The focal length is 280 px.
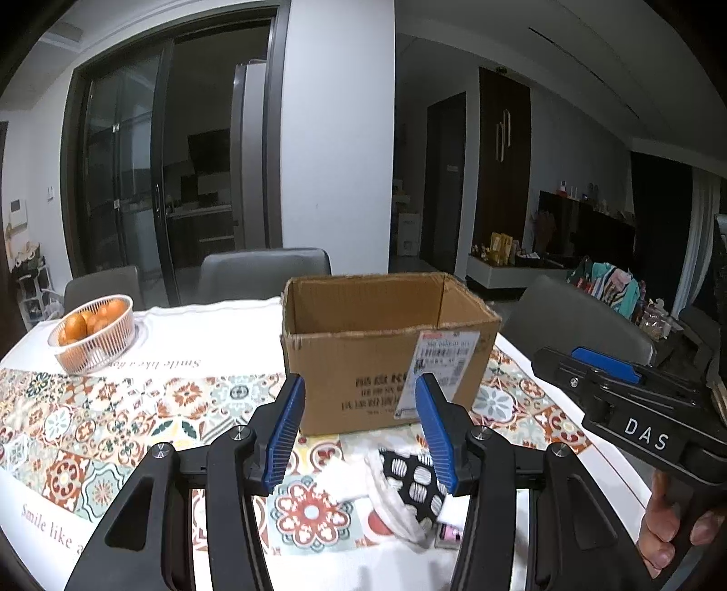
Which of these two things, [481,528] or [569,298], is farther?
[569,298]

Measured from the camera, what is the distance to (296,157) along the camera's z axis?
124.8 centimetres

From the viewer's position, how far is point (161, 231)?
130.4cm

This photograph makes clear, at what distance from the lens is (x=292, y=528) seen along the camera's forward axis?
0.677ft

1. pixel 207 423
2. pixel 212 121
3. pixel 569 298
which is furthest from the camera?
pixel 212 121

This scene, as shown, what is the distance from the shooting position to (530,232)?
250.5cm

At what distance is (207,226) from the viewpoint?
2969 mm

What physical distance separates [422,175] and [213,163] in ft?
9.03

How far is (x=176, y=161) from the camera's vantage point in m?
2.64

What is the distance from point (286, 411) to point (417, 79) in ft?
12.59

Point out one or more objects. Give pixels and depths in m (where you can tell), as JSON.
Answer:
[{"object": "open cardboard box", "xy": [386, 363], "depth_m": 0.278}, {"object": "patterned cloth", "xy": [91, 431]}]

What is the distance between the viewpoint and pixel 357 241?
1515 mm

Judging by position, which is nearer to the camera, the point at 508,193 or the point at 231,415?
the point at 231,415

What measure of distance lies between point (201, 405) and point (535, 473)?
416mm

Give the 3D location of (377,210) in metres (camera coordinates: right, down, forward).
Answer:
(0.095, -0.538, 1.463)

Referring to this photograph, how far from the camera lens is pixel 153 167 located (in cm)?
112.2

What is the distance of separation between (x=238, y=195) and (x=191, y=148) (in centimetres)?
227.8

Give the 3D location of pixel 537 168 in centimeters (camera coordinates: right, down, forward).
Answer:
(189.0, -149.2, 225.5)
